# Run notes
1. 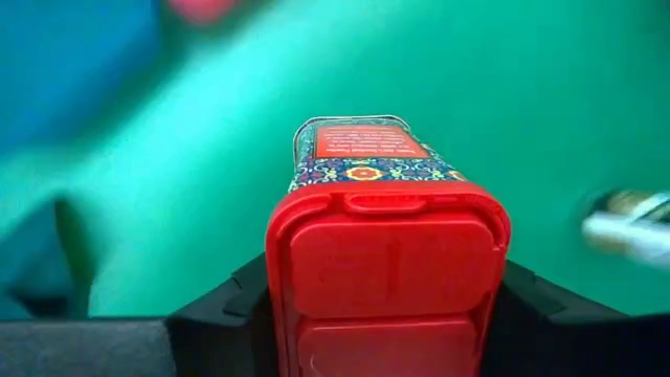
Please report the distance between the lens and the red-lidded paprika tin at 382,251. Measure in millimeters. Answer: 63
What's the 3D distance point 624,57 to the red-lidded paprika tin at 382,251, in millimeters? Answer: 413
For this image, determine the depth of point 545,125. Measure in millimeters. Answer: 318
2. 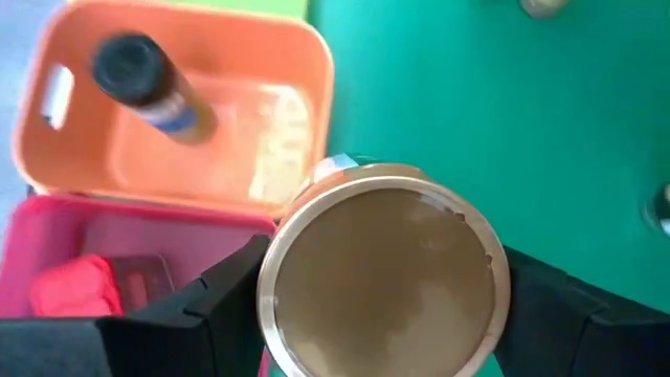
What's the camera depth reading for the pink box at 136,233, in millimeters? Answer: 294
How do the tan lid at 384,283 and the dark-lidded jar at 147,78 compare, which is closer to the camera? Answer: tan lid
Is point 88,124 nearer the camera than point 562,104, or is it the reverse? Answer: point 88,124
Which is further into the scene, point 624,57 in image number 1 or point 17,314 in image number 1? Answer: point 624,57 in image number 1
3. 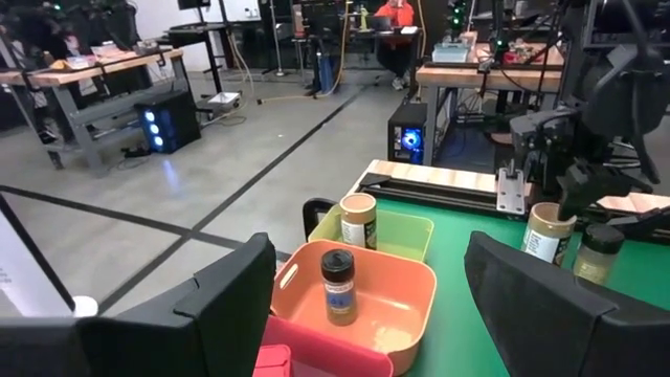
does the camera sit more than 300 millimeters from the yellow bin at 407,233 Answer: yes
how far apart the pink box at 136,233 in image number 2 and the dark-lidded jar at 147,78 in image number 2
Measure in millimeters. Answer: 150
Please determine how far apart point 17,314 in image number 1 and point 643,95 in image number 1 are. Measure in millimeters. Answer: 548
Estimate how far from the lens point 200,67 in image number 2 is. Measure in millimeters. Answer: 306
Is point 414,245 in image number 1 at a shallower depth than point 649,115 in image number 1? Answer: yes
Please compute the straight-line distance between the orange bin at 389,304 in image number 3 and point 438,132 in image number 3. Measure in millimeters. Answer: 2167
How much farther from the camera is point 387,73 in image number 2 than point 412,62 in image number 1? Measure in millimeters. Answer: 53
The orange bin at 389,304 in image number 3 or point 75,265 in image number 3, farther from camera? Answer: point 75,265 in image number 3
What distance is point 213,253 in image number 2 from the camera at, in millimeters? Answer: 294
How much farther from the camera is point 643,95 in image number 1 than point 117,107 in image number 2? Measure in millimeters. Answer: 47
